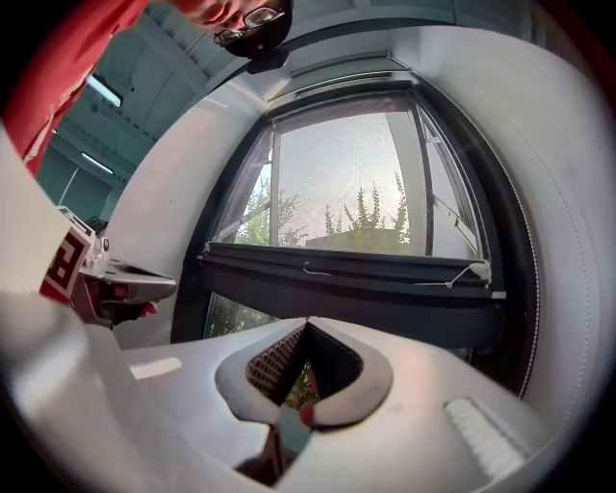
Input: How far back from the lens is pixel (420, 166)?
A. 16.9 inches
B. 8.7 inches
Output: A
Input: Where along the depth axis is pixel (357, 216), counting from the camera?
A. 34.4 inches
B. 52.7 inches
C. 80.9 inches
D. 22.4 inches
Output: D
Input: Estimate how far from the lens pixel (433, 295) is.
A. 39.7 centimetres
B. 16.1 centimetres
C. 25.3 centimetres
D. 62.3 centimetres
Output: B
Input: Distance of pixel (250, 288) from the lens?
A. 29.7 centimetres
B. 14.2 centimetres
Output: A
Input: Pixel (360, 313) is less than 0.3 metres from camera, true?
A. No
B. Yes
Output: B
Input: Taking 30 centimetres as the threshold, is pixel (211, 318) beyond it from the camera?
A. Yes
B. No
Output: A
